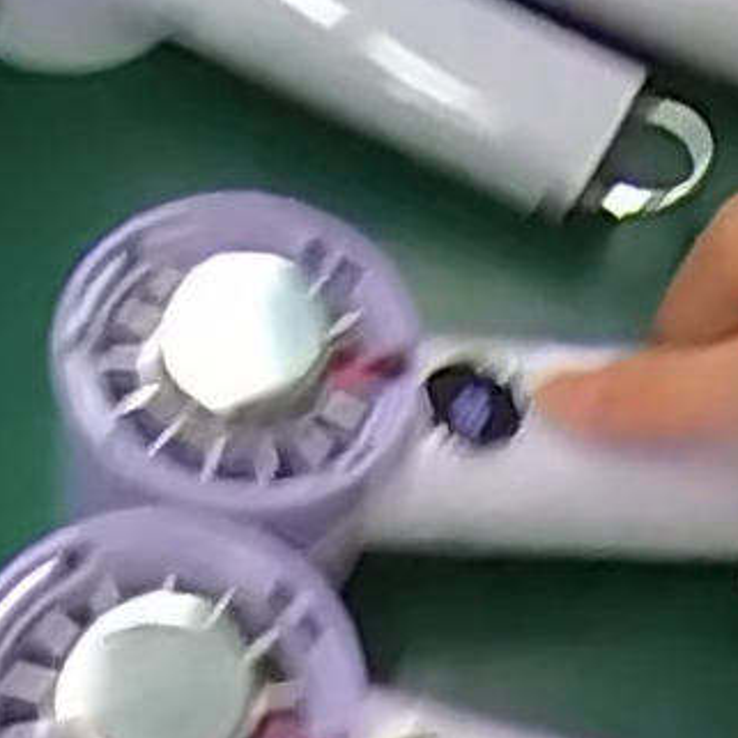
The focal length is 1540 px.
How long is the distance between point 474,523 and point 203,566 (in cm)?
6.3

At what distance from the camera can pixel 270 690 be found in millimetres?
239

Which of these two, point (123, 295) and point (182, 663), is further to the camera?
point (123, 295)

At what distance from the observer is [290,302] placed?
0.913 feet

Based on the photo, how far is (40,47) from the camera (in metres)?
0.382

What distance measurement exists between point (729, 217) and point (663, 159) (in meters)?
0.066

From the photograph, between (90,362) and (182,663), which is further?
(90,362)

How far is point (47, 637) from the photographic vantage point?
24.0 centimetres

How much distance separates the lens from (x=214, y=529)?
24.7 cm

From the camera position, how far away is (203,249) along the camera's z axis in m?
0.282

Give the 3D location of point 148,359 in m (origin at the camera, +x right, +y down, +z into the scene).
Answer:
(-0.038, -0.001, 0.268)

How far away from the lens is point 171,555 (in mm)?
247

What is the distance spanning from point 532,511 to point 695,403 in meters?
0.037

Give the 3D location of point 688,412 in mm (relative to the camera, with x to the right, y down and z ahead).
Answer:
(58, 8, 279)

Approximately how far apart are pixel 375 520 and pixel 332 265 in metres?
0.048

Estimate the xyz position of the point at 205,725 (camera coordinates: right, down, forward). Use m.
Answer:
(-0.025, 0.055, 0.234)

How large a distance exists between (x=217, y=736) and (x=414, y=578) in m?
0.083

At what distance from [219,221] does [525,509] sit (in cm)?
7.8

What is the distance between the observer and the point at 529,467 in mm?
285

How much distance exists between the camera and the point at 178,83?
400mm
